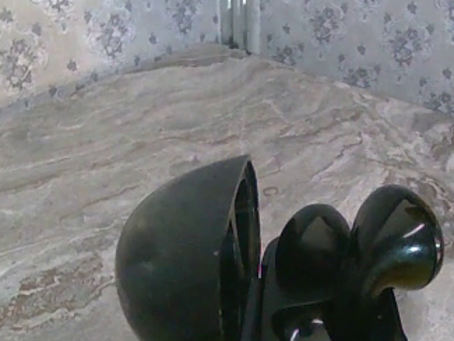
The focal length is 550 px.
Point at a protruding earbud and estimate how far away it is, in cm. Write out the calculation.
Position in the image: (394, 248)
Opposite edges: (344, 259), (428, 282)
Apparent size = √((428 - 344)² + (282 - 259)²) = 87 px
Physical size ≈ 1.2 cm
Depth = focal length × physical size / apparent size = 550 × 1.2 / 87 = 7.6 cm
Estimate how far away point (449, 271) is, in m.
0.376
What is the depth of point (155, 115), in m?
0.527
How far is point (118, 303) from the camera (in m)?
0.326
